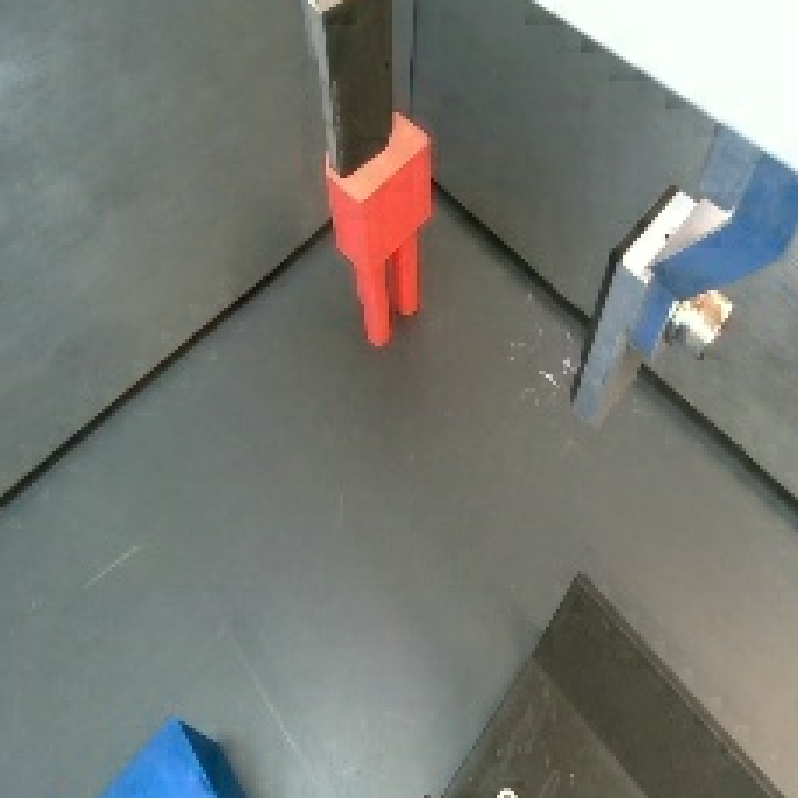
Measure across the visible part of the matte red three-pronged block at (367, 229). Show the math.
Real span ≈ 4.8 cm
Edge pixels: (334, 229), (418, 229)
Span in pixels = 418 - 334 = 84 px
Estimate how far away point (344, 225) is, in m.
0.29
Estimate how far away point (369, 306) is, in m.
0.34
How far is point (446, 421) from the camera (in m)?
0.33
